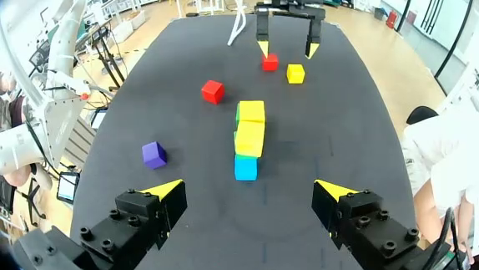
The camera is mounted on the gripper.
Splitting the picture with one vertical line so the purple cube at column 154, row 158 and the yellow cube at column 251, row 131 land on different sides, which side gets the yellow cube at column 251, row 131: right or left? right
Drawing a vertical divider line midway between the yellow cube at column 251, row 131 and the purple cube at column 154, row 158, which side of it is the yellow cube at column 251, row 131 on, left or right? right
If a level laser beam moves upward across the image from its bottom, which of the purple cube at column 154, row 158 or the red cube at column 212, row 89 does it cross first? the purple cube
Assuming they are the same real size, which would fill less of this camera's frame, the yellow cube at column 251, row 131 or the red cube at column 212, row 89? the red cube
